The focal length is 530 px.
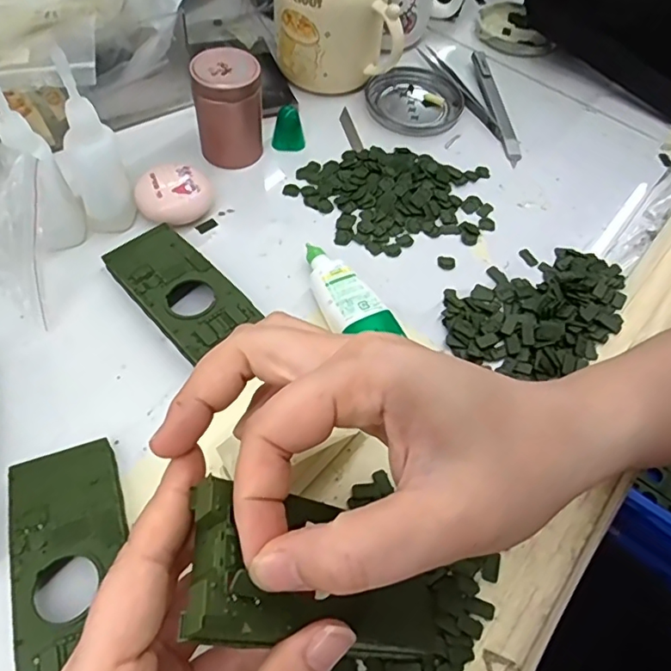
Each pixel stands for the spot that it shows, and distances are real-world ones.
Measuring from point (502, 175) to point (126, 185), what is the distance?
10.63 inches

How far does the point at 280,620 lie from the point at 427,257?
0.25m

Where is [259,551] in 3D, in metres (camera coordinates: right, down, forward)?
(-0.022, 0.062, 0.154)

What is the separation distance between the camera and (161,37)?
36.7 cm

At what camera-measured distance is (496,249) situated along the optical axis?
1.192 ft

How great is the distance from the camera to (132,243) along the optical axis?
32.9 centimetres

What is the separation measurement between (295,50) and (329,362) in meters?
0.33

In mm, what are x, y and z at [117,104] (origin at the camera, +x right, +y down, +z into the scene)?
(-158, -167, 387)

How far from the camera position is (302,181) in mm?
384

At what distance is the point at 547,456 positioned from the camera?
15.6 cm

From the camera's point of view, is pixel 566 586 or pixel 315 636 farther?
pixel 566 586

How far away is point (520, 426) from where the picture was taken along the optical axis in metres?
0.16

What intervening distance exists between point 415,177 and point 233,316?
0.583 ft

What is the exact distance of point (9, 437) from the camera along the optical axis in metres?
0.27

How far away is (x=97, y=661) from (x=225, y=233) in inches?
10.42

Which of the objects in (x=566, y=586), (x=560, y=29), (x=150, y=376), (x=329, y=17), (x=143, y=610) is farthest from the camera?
(x=560, y=29)

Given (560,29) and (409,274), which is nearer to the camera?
(409,274)

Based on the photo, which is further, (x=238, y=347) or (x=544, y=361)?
(x=544, y=361)

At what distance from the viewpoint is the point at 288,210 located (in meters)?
0.37

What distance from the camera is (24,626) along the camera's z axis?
0.21m

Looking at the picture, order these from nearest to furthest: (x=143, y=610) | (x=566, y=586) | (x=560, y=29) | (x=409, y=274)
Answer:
1. (x=143, y=610)
2. (x=566, y=586)
3. (x=409, y=274)
4. (x=560, y=29)

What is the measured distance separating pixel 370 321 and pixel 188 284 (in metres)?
0.11

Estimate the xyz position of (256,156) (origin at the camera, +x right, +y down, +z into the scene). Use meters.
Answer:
(-0.057, -0.130, 0.389)
